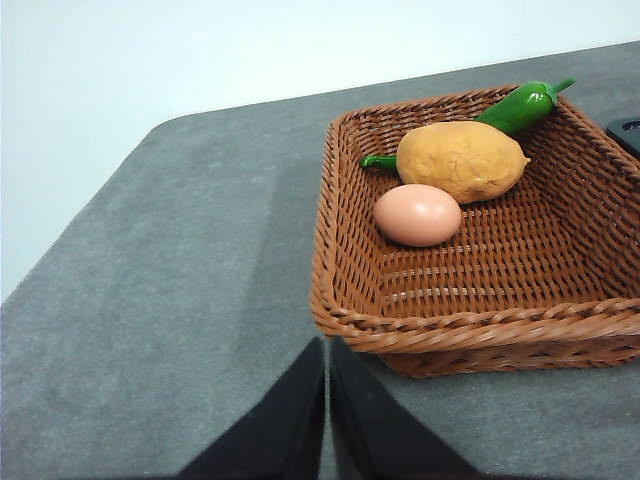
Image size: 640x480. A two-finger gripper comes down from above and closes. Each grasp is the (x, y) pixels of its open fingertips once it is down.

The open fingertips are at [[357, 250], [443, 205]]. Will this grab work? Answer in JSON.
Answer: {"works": false, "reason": "blocked"}

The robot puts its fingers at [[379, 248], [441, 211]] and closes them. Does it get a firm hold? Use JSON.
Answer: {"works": true}

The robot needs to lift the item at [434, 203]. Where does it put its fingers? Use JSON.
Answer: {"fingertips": [[372, 220], [461, 248]]}

